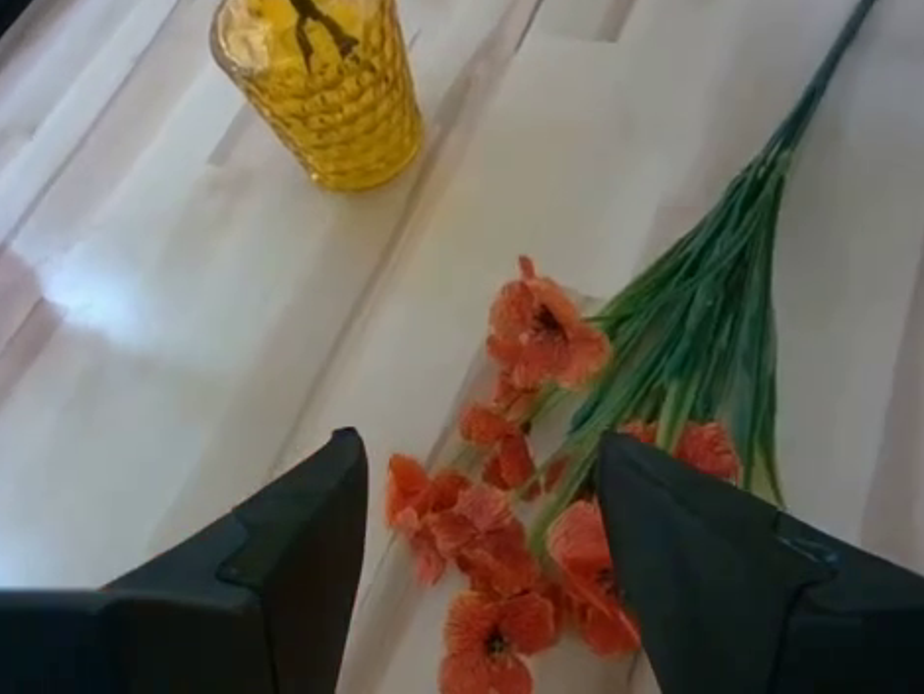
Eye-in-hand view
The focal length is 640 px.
If tape were laid horizontally from the left edge of the picture, which would it reach only using more tape, the red-orange flower seen at (502, 628) or the yellow vase?
The red-orange flower
If this photo were flipped top to bottom, which half would the yellow vase appear in, right or left?
Left
